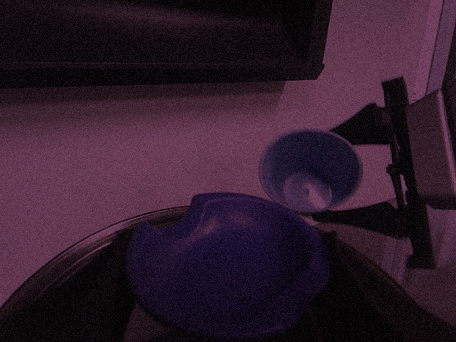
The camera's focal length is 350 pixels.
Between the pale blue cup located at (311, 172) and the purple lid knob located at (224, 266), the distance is 26.1 centimetres.
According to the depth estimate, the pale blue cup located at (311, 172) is 34.8 centimetres from the camera.
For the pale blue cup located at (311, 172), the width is 8.8 centimetres.
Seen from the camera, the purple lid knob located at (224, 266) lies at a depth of 10.1 centimetres.
